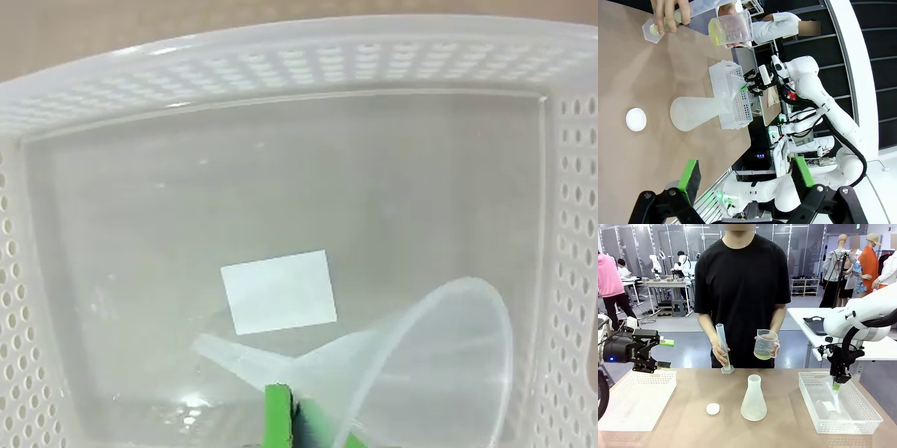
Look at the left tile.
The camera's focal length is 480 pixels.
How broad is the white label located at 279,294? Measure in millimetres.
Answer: Around 36 mm across.
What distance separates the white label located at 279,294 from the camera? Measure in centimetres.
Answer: Maybe 23.1 cm.
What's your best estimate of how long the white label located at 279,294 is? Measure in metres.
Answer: Estimated 0.051 m.
